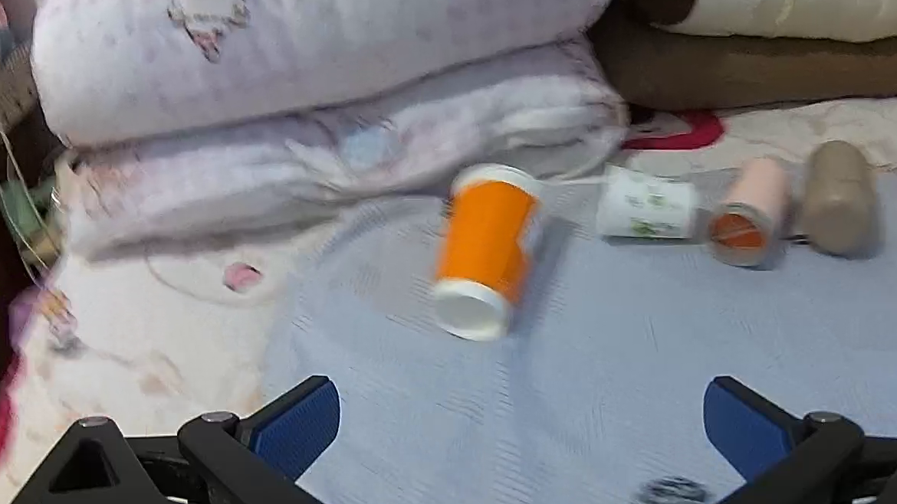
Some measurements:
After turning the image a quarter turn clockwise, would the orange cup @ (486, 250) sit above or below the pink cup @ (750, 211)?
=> above
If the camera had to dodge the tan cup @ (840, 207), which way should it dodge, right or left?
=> left
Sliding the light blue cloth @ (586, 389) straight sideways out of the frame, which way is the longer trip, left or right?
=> left
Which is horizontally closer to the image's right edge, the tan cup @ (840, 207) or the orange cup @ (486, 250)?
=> the tan cup
